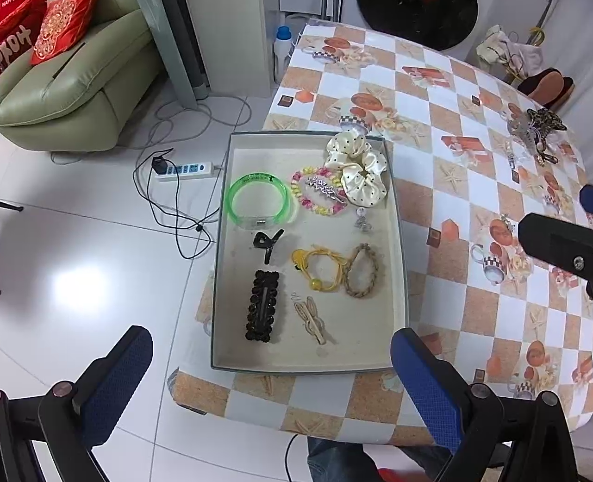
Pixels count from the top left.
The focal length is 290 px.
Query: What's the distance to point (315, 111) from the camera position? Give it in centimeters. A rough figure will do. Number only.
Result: 42
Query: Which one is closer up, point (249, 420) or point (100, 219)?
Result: point (249, 420)
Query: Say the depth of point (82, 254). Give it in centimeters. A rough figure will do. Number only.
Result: 89
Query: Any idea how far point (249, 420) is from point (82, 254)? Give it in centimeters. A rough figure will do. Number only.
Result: 101
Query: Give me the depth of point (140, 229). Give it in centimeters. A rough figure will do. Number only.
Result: 94
